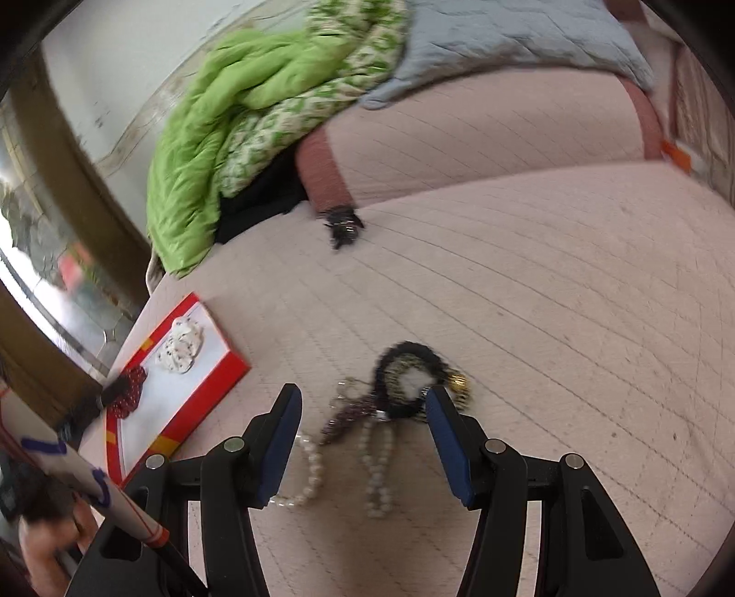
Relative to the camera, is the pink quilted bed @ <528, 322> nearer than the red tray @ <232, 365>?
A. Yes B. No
A
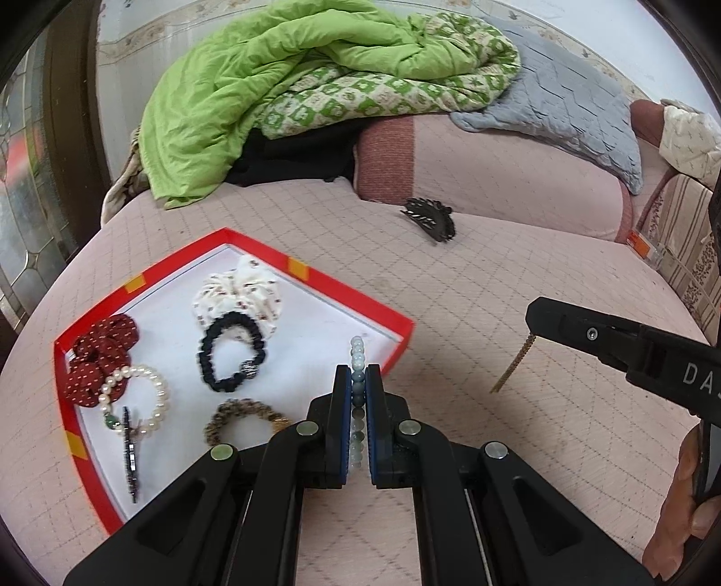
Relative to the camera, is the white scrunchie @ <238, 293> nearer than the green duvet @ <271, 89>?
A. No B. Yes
B
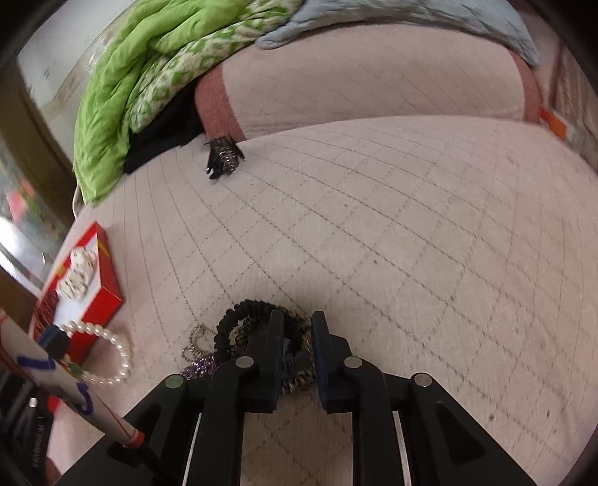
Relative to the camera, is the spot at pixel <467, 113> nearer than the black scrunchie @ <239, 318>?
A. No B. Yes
A
